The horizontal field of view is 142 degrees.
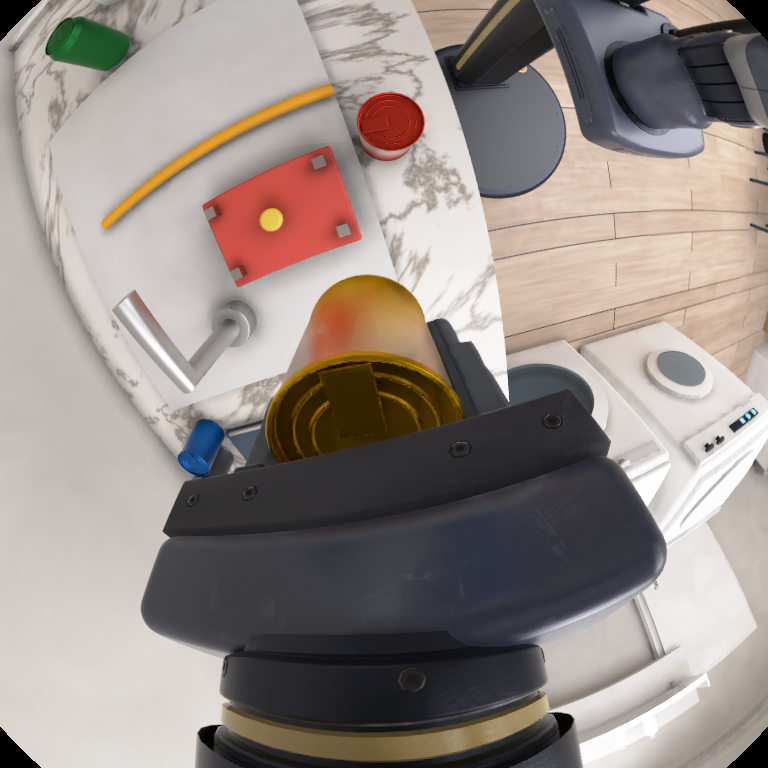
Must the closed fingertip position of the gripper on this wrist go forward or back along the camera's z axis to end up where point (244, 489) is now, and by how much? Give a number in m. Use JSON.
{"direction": "back", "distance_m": 0.086}

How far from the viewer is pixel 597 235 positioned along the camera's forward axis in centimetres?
111.1

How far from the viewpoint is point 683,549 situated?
153.5 cm

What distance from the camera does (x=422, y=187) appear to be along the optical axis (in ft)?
1.032

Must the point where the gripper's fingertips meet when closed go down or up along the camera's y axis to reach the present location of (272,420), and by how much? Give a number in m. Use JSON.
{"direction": "down", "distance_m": 0.025}

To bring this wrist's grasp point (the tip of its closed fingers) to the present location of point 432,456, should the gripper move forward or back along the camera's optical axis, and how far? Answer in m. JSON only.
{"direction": "back", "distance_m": 0.094}

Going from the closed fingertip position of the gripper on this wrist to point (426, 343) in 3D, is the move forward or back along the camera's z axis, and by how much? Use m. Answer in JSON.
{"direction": "back", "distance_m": 0.056}

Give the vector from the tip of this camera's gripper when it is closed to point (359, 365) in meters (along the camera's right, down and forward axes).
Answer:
(0.000, 0.009, -0.077)

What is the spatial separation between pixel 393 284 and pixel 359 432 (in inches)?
3.20

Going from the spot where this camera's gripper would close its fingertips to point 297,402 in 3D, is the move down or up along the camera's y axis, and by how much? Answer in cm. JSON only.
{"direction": "down", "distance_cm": 1.9}

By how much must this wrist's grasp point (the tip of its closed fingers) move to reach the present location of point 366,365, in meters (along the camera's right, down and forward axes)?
(0.001, 0.009, -0.077)

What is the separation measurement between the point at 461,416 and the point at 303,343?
56mm

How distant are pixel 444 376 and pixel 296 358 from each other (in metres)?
0.045

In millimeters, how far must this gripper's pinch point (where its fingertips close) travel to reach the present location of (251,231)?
242

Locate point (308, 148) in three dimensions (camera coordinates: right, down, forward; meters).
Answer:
(-0.085, -0.267, 0.274)

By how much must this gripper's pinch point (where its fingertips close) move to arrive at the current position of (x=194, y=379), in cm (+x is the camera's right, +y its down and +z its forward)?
(-17.5, 1.0, 10.3)

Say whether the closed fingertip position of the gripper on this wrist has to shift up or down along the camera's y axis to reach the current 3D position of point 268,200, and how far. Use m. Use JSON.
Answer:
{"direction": "up", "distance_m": 0.177}

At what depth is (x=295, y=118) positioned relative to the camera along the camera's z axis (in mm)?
250

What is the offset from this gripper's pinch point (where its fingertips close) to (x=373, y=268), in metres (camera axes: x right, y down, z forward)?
(-0.007, -0.127, 0.207)

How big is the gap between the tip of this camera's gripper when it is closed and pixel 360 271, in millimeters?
243
